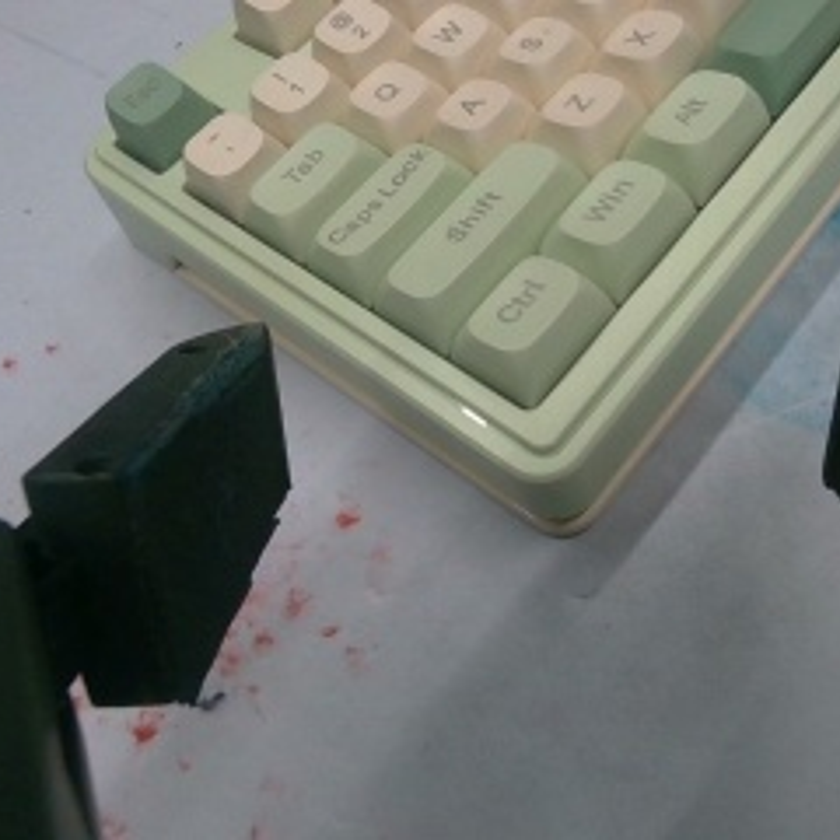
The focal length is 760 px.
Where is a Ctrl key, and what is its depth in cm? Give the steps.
Position in the image: (547, 309)
Endpoints: (487, 383), (575, 274)
Span in the image = sqrt((575 - 487)**2 + (383 - 274)**2) = 140 px
True span ~ 2.2 cm
Distance from the camera = focal length * true span / span in the image = 760 * 2.2 / 140 = 11.9 cm
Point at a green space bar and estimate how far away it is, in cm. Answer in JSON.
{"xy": [782, 33], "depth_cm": 13.5}
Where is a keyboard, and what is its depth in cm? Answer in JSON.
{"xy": [505, 190], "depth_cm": 13.1}
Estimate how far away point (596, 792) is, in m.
0.11
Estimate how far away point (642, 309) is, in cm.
12.2
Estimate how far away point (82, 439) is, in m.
0.08
